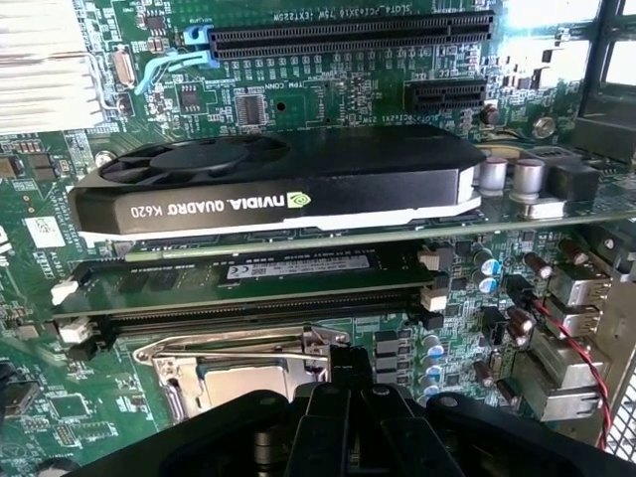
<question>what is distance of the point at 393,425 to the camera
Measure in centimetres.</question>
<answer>8.6</answer>
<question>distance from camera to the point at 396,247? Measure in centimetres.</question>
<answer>15.7</answer>
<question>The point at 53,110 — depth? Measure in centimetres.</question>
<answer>12.4</answer>
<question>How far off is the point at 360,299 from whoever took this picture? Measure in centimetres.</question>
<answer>17.5</answer>
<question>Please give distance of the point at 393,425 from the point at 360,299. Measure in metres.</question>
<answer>0.090</answer>
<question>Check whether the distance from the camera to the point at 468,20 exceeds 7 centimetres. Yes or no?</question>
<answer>Yes</answer>
